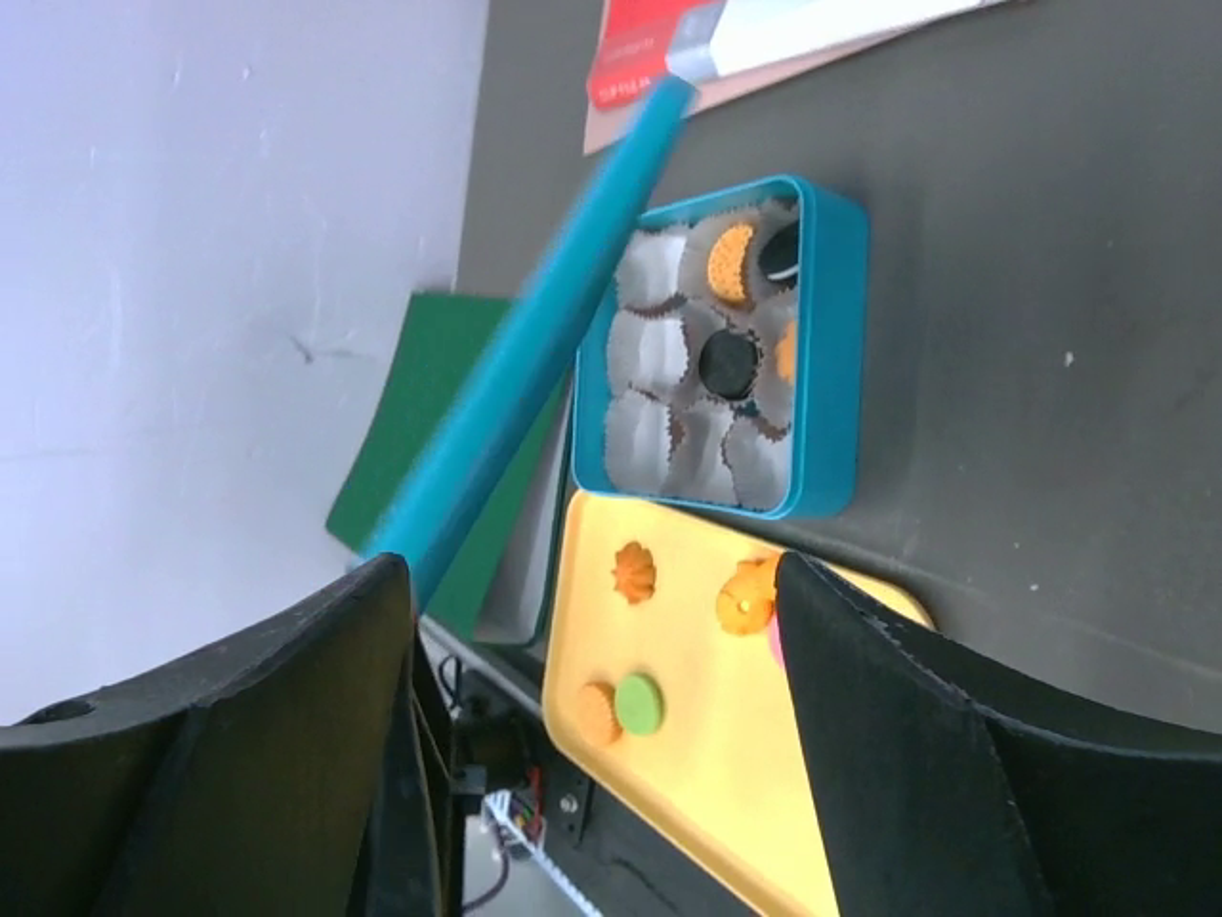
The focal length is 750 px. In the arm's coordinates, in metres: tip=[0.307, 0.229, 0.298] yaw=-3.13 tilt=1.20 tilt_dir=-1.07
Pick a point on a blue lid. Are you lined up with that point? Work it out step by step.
Blue lid: at (440, 501)
Where the gripper would land if it went straight down: (1077, 551)
Gap right in the image ≈ -0.040 m
Gap up in the image ≈ 0.013 m
Image right, in the arm's axes = (cos(yaw), sin(yaw)) = (cos(-3.13), sin(-3.13)) = (-1.000, -0.012)
Image up, in the arm's axes = (-sin(yaw), cos(yaw)) = (0.012, -1.000)
Move = gap right · image right + gap up · image up = -0.040 · (-1.000, -0.012) + 0.013 · (0.012, -1.000) = (0.040, -0.013) m
Target = tip + move = (0.307, 0.229) + (0.040, -0.013) = (0.347, 0.216) m
Length of the move = √(0.040² + (-0.013)²) = 0.042 m
Lined up (within 0.02 m)? 0.042 ≥ 0.02, so no
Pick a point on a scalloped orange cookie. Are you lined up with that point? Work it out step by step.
Scalloped orange cookie: at (634, 572)
Where the gripper would land if it went straight down: (1077, 551)
Gap right in the image ≈ -0.285 m
Gap up in the image ≈ -0.022 m
Image right, in the arm's axes = (cos(yaw), sin(yaw)) = (cos(-3.13), sin(-3.13)) = (-1.000, -0.012)
Image up, in the arm's axes = (-sin(yaw), cos(yaw)) = (0.012, -1.000)
Move = gap right · image right + gap up · image up = -0.285 · (-1.000, -0.012) + (-0.022) · (0.012, -1.000) = (0.285, 0.025) m
Target = tip + move = (0.307, 0.229) + (0.285, 0.025) = (0.592, 0.254) m
Length of the move = √(0.285² + 0.025²) = 0.286 m
Lined up (within 0.02 m)? 0.286 ≥ 0.02, so no
